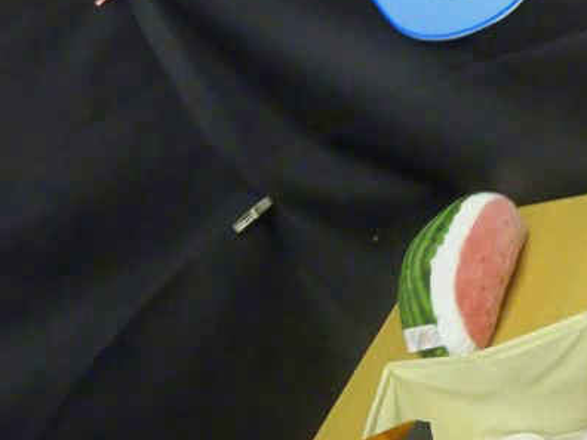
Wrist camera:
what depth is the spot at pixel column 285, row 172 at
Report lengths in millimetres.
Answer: approx. 1128 millimetres
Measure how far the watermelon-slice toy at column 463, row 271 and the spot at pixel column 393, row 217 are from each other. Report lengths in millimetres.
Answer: approx. 487 millimetres
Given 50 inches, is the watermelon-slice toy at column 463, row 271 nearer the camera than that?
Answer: yes
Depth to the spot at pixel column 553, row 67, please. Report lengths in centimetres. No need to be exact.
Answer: approx. 65 centimetres
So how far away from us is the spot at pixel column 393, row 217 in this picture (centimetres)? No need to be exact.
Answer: approx. 104 centimetres
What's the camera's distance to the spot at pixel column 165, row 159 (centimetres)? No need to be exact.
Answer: approx. 109 centimetres
